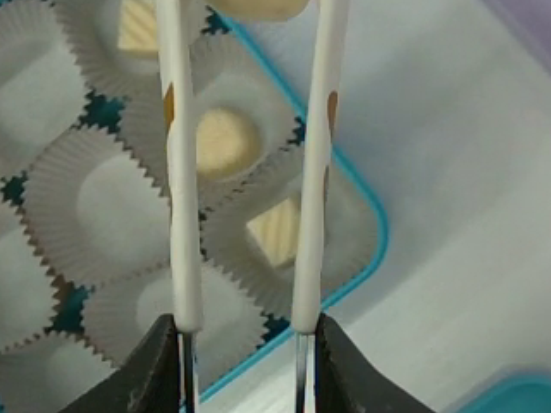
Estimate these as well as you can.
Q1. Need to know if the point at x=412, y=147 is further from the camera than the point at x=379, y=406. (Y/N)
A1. Y

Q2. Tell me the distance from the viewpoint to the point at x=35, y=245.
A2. approximately 28.3 cm

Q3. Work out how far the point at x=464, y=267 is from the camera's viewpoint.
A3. approximately 29.4 cm

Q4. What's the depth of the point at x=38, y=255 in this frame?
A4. approximately 28.3 cm

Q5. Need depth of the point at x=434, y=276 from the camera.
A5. approximately 29.6 cm

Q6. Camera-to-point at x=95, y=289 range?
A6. approximately 28.7 cm

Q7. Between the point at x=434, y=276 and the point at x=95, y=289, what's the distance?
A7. approximately 14.8 cm

